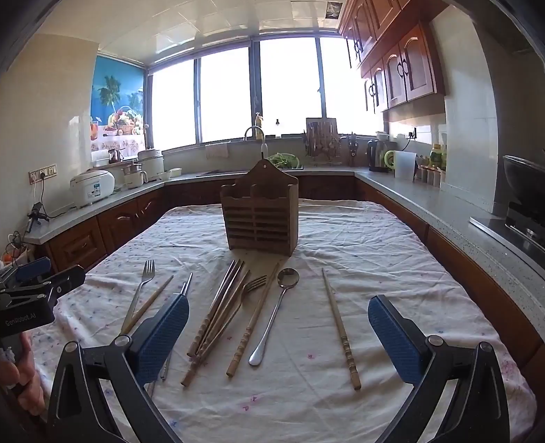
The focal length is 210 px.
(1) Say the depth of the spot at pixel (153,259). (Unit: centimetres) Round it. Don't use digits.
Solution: Thirty-four centimetres.
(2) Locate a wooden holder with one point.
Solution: (259,217)
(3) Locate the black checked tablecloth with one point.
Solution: Not in this picture.
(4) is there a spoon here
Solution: Yes.
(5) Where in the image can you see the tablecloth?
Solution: (360,245)
